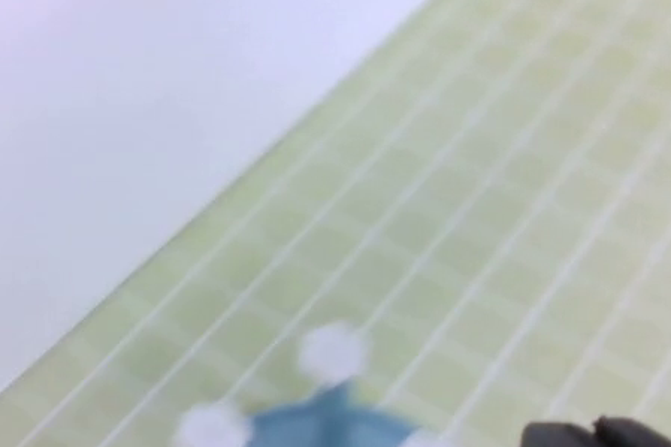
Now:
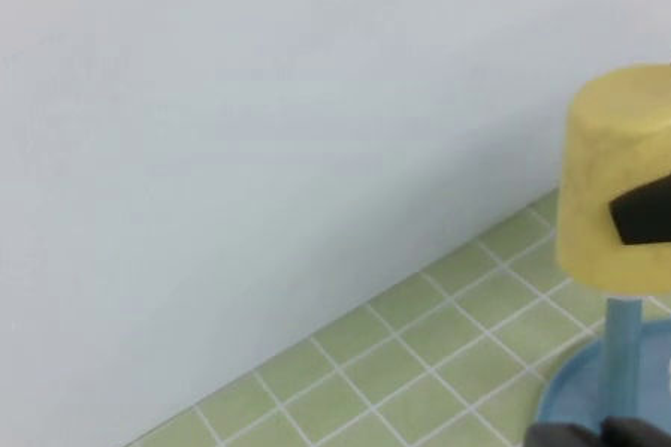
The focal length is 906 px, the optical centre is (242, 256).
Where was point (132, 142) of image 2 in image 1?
out of view
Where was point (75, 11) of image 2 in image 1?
out of view
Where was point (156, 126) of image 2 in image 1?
out of view
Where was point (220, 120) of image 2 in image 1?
out of view
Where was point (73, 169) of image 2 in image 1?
out of view
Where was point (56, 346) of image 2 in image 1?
out of view
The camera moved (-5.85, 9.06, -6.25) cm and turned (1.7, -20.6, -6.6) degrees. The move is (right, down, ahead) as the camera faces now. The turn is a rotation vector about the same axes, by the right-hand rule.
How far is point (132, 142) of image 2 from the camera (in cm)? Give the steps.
Same point in image 1: out of view, so can't triangulate
Estimated depth ≈ 47.4 cm
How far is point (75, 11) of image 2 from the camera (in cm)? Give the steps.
Same point in image 1: out of view, so can't triangulate
Estimated depth ≈ 41.5 cm
